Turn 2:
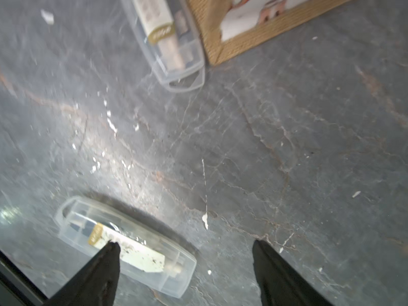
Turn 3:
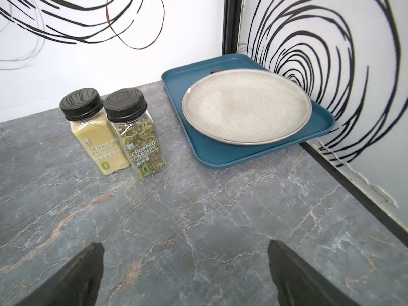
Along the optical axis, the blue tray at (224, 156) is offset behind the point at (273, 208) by 4.1 cm.
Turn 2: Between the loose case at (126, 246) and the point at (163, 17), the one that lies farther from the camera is the loose case at (126, 246).
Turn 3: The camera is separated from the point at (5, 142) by 29.4 cm.
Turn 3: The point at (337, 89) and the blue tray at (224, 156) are 18.4 cm apart.
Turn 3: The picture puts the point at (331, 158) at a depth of 29.8 cm.
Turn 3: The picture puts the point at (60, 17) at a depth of 31.0 cm.
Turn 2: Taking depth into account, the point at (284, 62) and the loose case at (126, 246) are 21.0 cm apart.
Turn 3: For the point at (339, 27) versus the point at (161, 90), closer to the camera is the point at (339, 27).
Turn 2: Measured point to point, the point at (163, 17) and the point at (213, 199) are 15.2 cm apart.
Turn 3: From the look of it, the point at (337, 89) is 26.5 cm from the camera.
